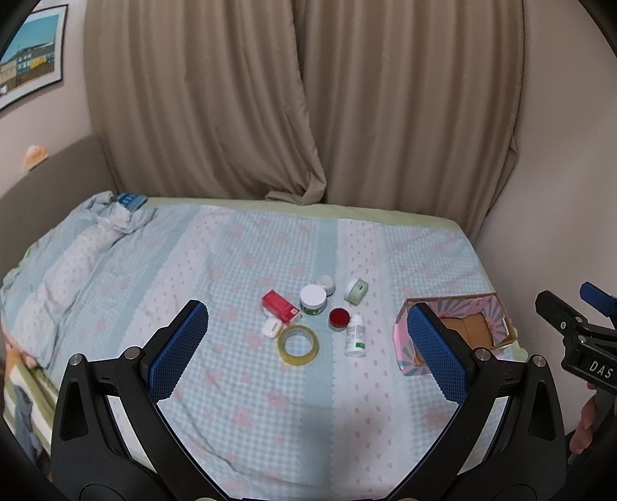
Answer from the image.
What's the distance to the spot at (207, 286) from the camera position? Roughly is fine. 72 cm.
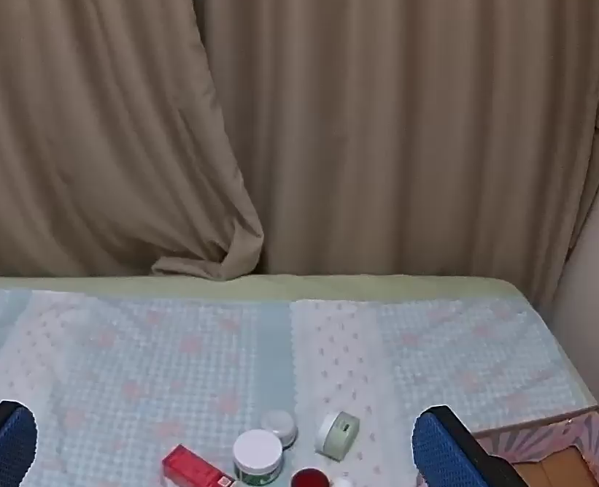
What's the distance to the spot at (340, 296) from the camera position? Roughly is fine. 103 cm.
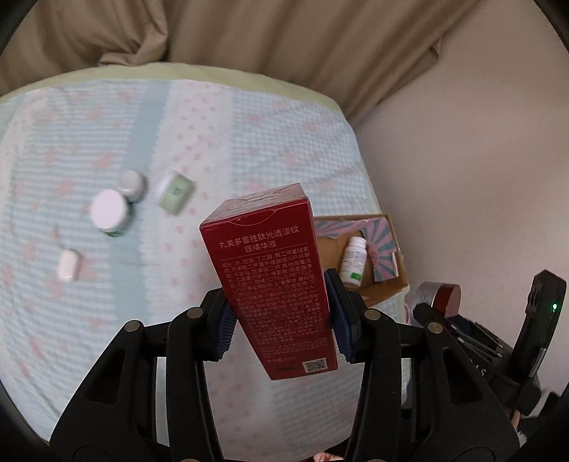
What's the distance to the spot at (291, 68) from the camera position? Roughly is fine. 67 cm.
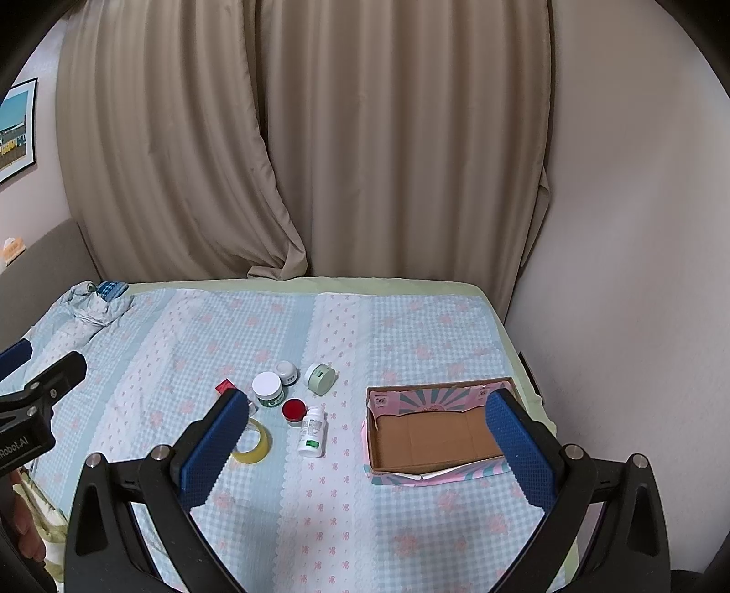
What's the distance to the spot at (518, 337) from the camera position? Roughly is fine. 112 cm.
